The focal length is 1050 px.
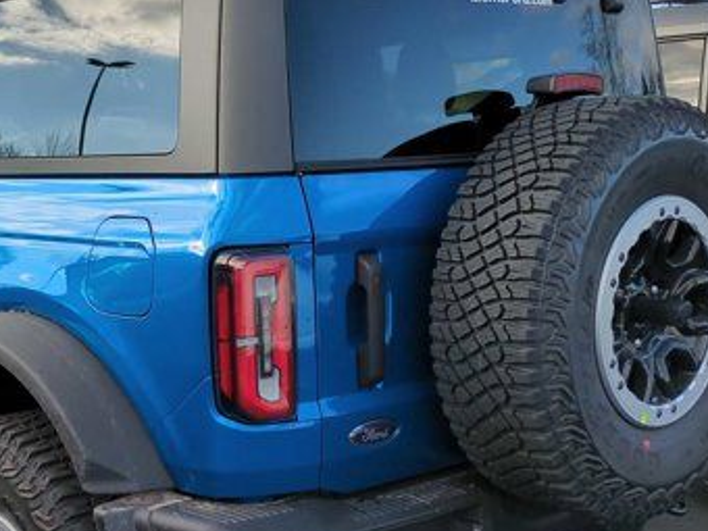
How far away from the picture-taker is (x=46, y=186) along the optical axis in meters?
2.51

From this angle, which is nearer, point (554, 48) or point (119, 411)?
point (119, 411)

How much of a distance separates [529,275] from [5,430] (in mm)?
1278

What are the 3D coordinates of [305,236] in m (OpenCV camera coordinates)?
(-0.10, -0.06, 2.13)

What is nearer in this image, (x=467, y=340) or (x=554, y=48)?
(x=467, y=340)

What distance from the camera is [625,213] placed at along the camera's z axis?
7.46ft

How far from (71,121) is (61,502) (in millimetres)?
921

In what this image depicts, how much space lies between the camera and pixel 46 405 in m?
2.20

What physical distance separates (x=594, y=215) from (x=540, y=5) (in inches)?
36.1

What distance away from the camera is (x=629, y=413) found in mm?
2299

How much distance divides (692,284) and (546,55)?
0.76 meters

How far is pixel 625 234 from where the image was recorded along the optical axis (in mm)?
2289

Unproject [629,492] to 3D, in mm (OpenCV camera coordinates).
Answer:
(581, 480, 2260)

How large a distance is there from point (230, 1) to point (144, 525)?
1.10 m

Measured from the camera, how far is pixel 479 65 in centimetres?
268

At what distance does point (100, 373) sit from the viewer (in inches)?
88.5

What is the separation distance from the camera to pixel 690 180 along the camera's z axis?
95.4 inches

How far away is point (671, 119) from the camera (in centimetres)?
236

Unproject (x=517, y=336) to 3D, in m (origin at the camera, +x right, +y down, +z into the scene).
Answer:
(0.32, 0.14, 2.08)

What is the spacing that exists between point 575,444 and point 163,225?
95 centimetres
